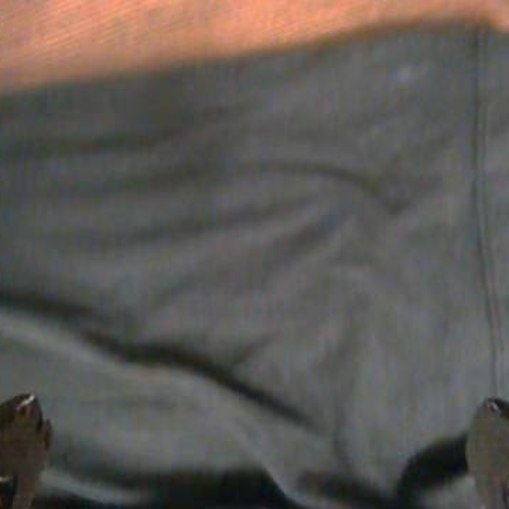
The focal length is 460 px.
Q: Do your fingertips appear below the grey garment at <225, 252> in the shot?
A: Yes
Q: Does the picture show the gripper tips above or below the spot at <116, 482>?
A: Above
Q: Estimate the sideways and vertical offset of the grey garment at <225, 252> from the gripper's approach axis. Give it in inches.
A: Left: 0.7 in / down: 0.9 in
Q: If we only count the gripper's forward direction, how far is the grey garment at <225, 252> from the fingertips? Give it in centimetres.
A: 13.7 cm
